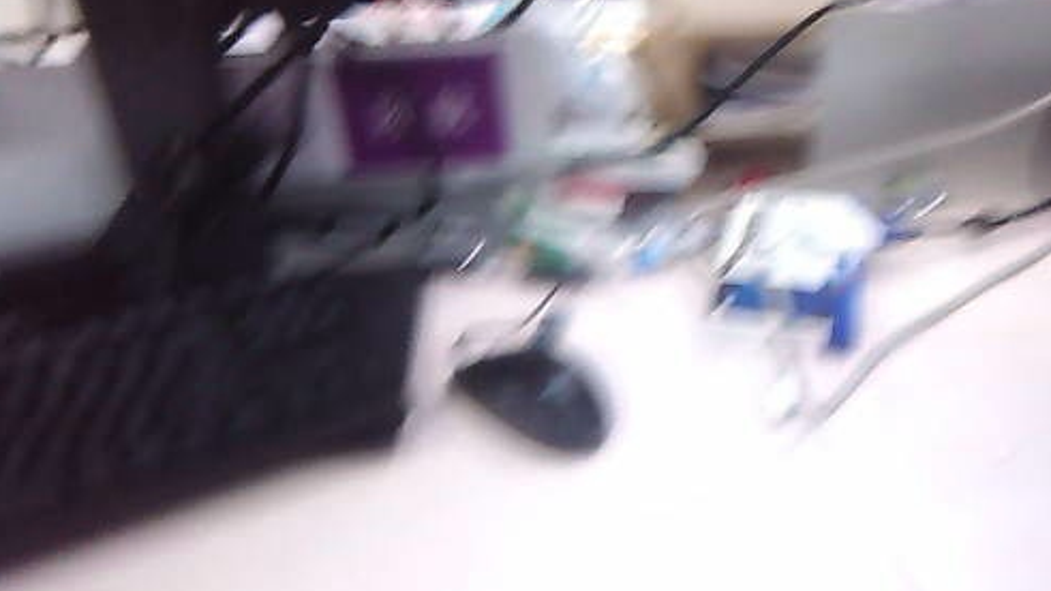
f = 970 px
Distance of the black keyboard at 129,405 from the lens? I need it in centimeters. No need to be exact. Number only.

51

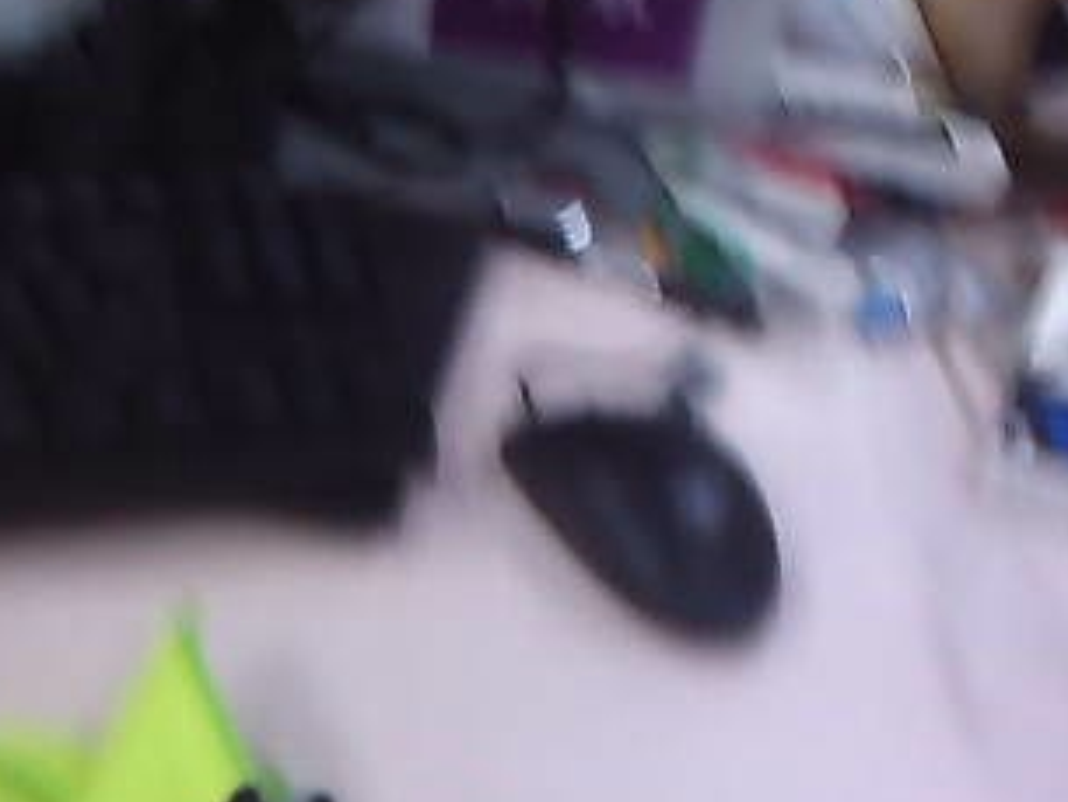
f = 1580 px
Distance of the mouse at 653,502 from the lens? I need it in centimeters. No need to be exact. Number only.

48

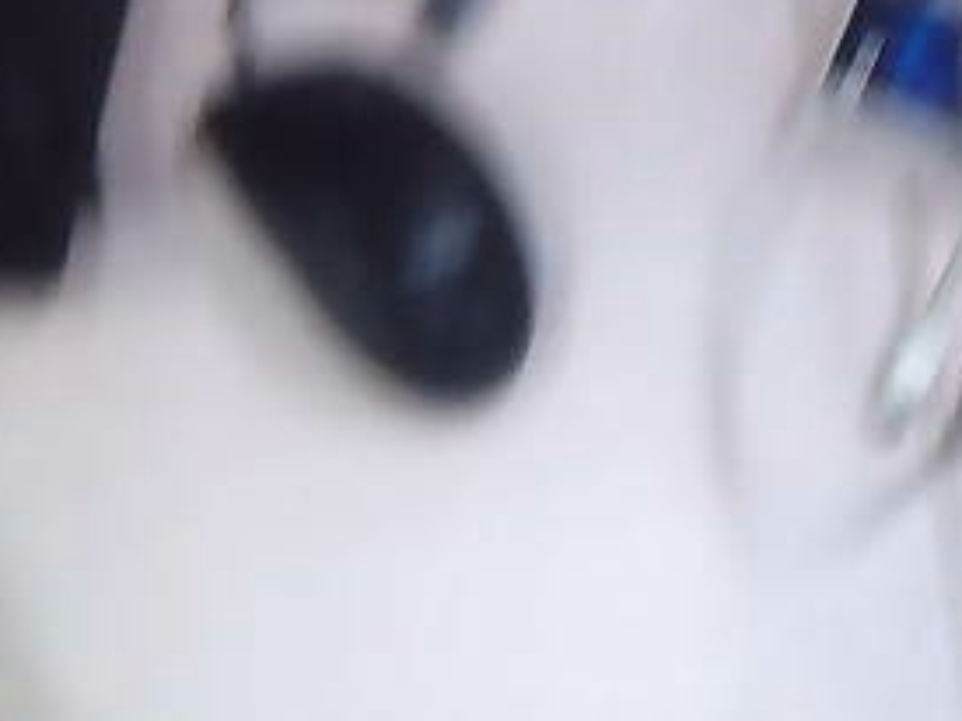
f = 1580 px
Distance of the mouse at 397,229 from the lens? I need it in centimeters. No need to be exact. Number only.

39

